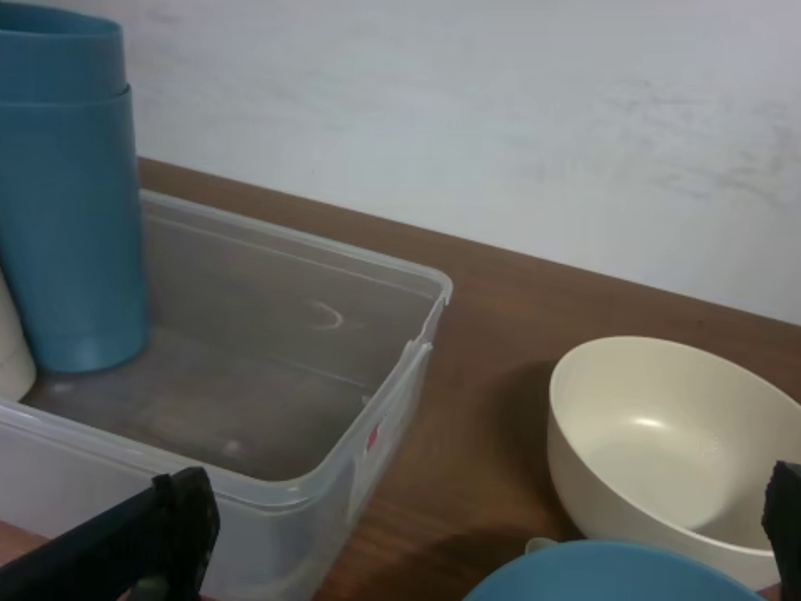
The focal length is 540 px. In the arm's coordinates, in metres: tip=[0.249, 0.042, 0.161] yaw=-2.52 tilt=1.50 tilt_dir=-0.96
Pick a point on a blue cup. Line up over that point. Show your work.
Blue cup: pixel (45, 152)
Going straight down, the gripper lands: below the picture
Gap right in the picture ≈ -0.213 m
Gap up in the picture ≈ 0.197 m
Picture right, in the arm's axes = (cos(yaw), sin(yaw)) = (cos(-2.52), sin(-2.52)) = (-0.813, -0.582)
Picture up, in the arm's axes = (-sin(yaw), cos(yaw)) = (0.582, -0.813)
Move = gap right * picture right + gap up * picture up = -0.213 * (-0.813, -0.582) + 0.197 * (0.582, -0.813) = (0.288, -0.036) m
Goal = tip + move = (0.249, 0.042) + (0.288, -0.036) = (0.537, 0.006) m
Length of the move = sqrt(0.288^2 + (-0.036)^2) = 0.290 m
Already lined up (within 0.02 m)? 0.290 >= 0.02, so no
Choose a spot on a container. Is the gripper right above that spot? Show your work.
Container: pixel (266, 394)
Going straight down, the gripper lands: below the picture
Gap right in the picture ≈ -0.114 m
Gap up in the picture ≈ 0.216 m
Picture right, in the arm's axes = (cos(yaw), sin(yaw)) = (cos(-2.52), sin(-2.52)) = (-0.813, -0.582)
Picture up, in the arm's axes = (-sin(yaw), cos(yaw)) = (0.582, -0.813)
Move = gap right * picture right + gap up * picture up = -0.114 * (-0.813, -0.582) + 0.216 * (0.582, -0.813) = (0.218, -0.109) m
Goal = tip + move = (0.249, 0.042) + (0.218, -0.109) = (0.467, -0.067) m
Length of the move = sqrt(0.218^2 + (-0.109)^2) = 0.244 m
Lined up (within 0.02 m)? 0.244 >= 0.02, so no
